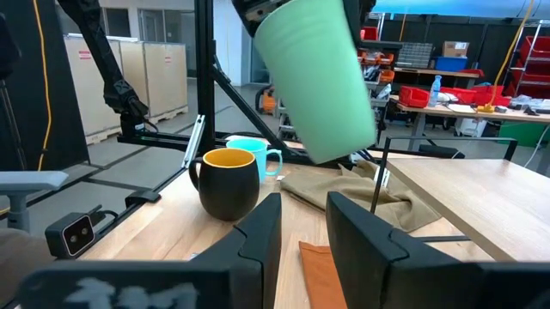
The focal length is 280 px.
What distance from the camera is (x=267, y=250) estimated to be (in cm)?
6.4

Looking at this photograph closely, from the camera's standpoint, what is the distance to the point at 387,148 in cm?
40.3

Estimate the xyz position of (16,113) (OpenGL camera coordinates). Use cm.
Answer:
(-185.9, 29.5, -196.6)

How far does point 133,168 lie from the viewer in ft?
8.524

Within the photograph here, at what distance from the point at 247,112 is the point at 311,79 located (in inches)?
20.27

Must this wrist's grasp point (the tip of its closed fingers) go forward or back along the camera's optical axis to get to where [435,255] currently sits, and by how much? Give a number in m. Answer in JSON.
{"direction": "back", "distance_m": 0.050}

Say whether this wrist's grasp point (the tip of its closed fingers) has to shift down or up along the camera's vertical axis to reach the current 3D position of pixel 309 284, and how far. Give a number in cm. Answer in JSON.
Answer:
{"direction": "down", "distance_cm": 14.8}

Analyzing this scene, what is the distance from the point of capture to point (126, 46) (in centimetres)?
343.6

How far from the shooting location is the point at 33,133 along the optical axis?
2092 millimetres

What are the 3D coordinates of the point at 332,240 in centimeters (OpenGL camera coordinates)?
(1.9, -3.0, -9.6)

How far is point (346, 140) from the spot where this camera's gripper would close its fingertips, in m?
0.116

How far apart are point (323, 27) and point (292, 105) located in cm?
6.4

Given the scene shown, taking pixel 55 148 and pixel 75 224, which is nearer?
pixel 75 224

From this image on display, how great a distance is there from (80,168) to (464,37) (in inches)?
190.29

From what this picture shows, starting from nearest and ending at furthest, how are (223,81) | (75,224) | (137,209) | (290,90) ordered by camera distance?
(290,90) → (75,224) → (137,209) → (223,81)

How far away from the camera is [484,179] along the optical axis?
0.342m

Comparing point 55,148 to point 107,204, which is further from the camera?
point 55,148

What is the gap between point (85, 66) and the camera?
111.67 inches

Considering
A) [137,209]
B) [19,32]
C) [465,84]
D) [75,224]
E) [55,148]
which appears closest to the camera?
[75,224]

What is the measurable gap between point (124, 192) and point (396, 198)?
2.189 m

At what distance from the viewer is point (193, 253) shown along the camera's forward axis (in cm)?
40.1

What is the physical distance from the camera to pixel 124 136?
810mm

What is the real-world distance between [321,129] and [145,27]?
16.843 ft

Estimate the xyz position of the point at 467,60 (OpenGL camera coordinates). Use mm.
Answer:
(2572, 1273, -3696)

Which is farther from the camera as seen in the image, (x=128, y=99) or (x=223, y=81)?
(x=128, y=99)

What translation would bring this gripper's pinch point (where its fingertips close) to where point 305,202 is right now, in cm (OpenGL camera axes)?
(4.8, -7.7, -44.4)

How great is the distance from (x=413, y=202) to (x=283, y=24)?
0.435 meters
